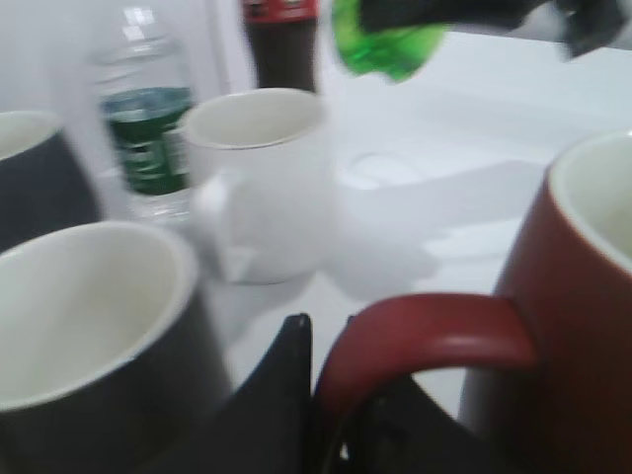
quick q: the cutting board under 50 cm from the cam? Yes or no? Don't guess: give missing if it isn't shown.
missing
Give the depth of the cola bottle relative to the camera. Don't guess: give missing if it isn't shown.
35.7 cm
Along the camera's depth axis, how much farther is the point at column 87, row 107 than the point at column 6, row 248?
12.8 cm
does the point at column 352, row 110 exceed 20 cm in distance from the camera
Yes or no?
yes
